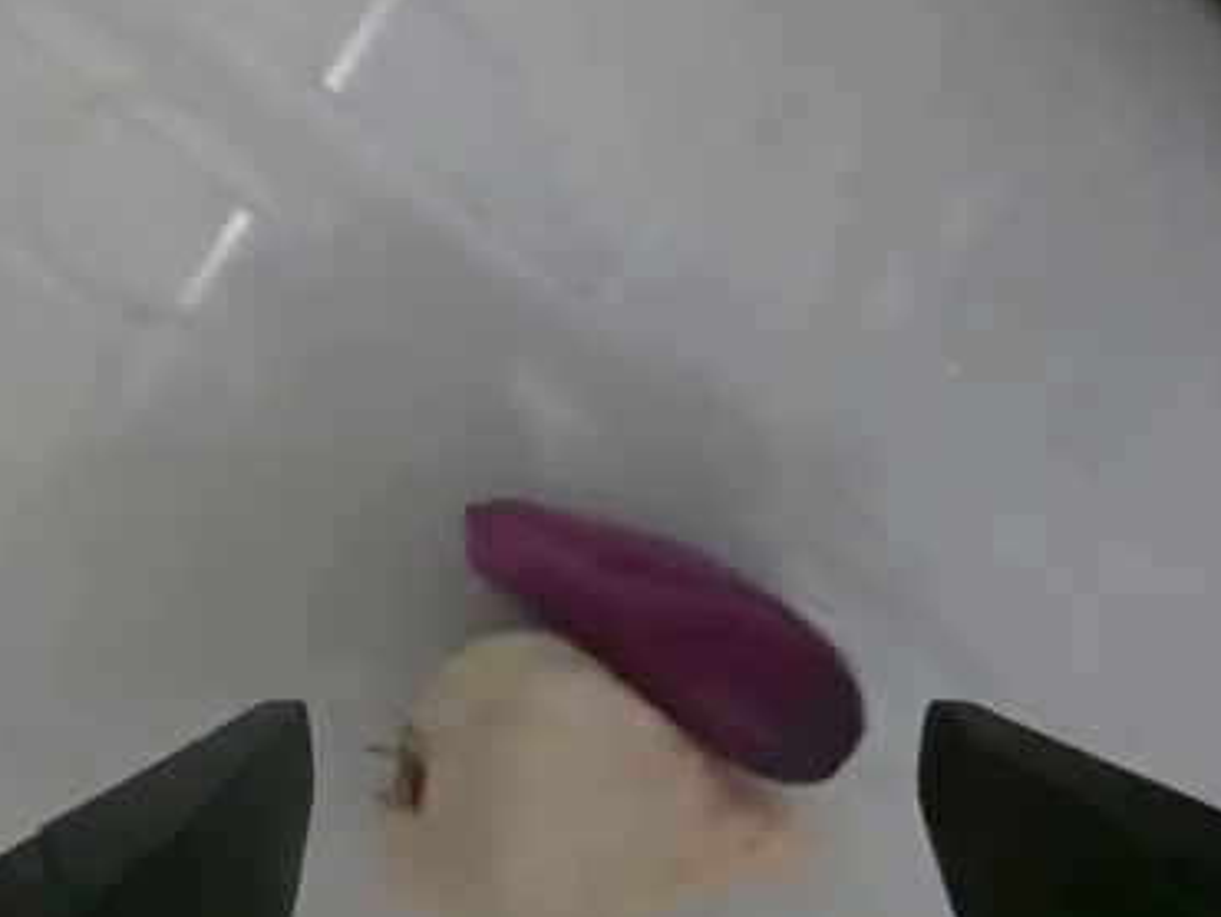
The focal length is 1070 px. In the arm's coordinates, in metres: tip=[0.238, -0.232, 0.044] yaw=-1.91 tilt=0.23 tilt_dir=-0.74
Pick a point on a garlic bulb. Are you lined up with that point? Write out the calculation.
Garlic bulb: at (569, 826)
Spot straight below the gripper: (587, 679)
Error right in the image ≈ -0.003 m
Error up in the image ≈ -0.016 m
Image right, in the arm's axes = (cos(yaw), sin(yaw)) = (cos(-1.91), sin(-1.91)) = (-0.333, -0.943)
Image up, in the arm's axes = (-sin(yaw), cos(yaw)) = (0.943, -0.333)
Move = error right · image right + error up · image up = -0.003 · (-0.333, -0.943) + (-0.016) · (0.943, -0.333) = (-0.014, 0.008) m
Target = tip + move = (0.238, -0.232) + (-0.014, 0.008) = (0.224, -0.224) m
Length of the move = √((-0.014)² + 0.008²) = 0.016 m
Lined up (within 0.02 m)? 0.016 < 0.02, so yes
